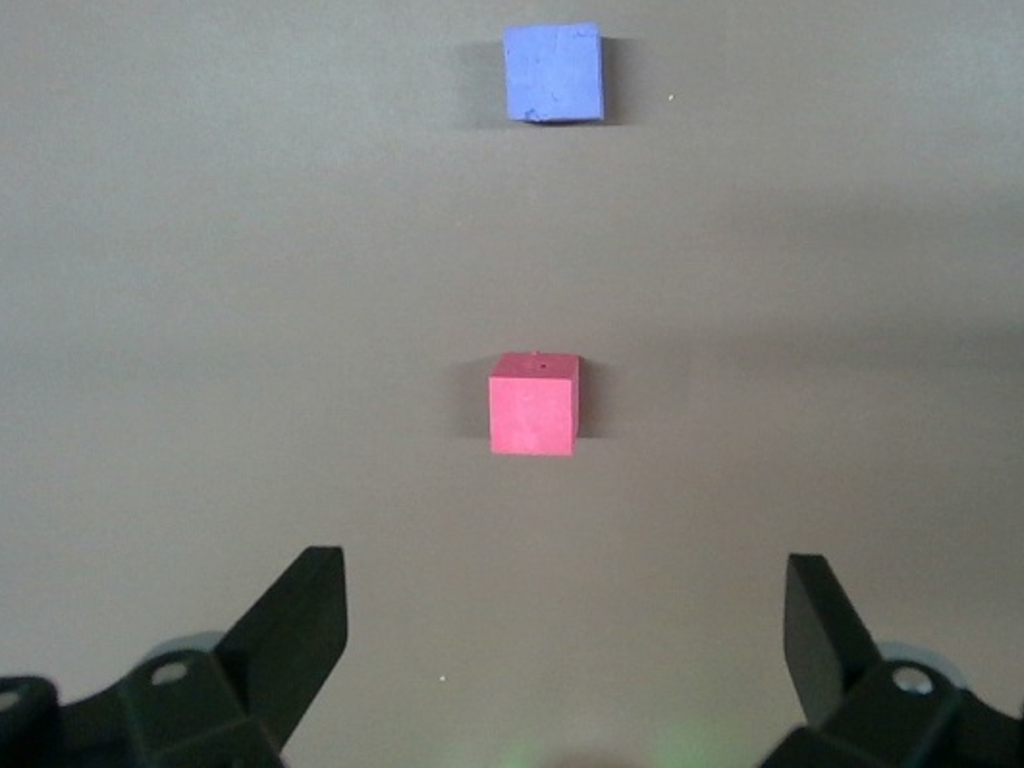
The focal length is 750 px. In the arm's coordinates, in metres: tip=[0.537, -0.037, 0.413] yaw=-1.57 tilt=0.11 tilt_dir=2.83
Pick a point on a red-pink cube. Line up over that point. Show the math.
Red-pink cube: pixel (533, 386)
Going straight down, the gripper lands at: (618, 291)
Offset right in the picture ~ -0.060 m
Offset up in the picture ~ -0.060 m
Picture right, in the arm's axes = (cos(yaw), sin(yaw)) = (cos(-1.57), sin(-1.57)) = (0.001, -1.000)
Picture up, in the arm's axes = (-sin(yaw), cos(yaw)) = (1.000, 0.001)
Move = offset right * picture right + offset up * picture up = -0.060 * (0.001, -1.000) + (-0.060) * (1.000, 0.001) = (-0.060, 0.060) m
Goal = tip + move = (0.537, -0.037) + (-0.060, 0.060) = (0.477, 0.023) m
Distance to move = sqrt((-0.060)**2 + 0.060**2) = 0.085 m
Lined up to begin with (within 0.02 m)? 0.085 >= 0.02, so no
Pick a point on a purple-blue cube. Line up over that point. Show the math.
Purple-blue cube: pixel (554, 62)
Going straight down, the gripper lands at: (618, 291)
Offset right in the picture ~ -0.036 m
Offset up in the picture ~ 0.161 m
Picture right, in the arm's axes = (cos(yaw), sin(yaw)) = (cos(-1.57), sin(-1.57)) = (0.001, -1.000)
Picture up, in the arm's axes = (-sin(yaw), cos(yaw)) = (1.000, 0.001)
Move = offset right * picture right + offset up * picture up = -0.036 * (0.001, -1.000) + 0.161 * (1.000, 0.001) = (0.161, 0.036) m
Goal = tip + move = (0.537, -0.037) + (0.161, 0.036) = (0.698, -0.001) m
Distance to move = sqrt(0.161**2 + 0.036**2) = 0.165 m
Lined up to begin with (within 0.02 m)? 0.165 >= 0.02, so no
